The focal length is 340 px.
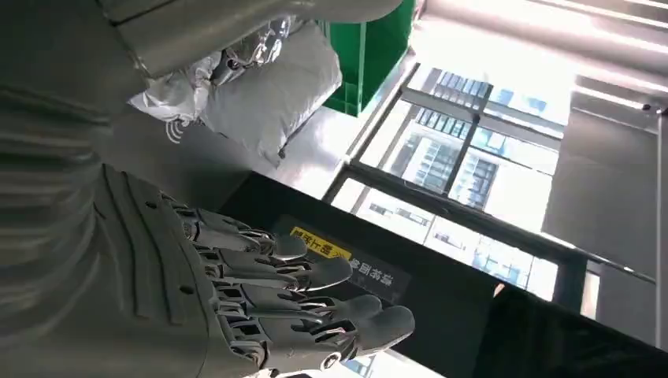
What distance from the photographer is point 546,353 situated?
393 millimetres

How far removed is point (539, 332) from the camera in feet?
1.334

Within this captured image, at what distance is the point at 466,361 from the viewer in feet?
1.273

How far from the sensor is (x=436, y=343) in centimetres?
40.0

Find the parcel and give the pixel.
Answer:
[269, 87]

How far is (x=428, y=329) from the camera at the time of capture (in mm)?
409
